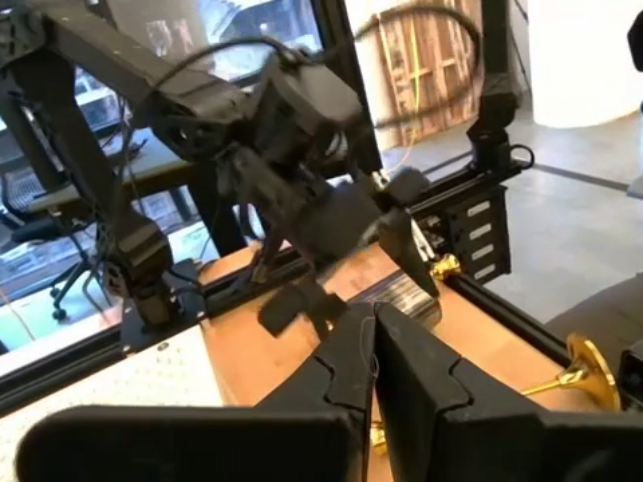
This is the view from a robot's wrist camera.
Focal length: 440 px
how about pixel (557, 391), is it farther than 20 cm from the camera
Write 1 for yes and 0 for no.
1
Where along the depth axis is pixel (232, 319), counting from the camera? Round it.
About 63 cm.
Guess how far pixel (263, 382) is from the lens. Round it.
It's 50 cm away.
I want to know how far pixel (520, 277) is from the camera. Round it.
Roughly 183 cm.
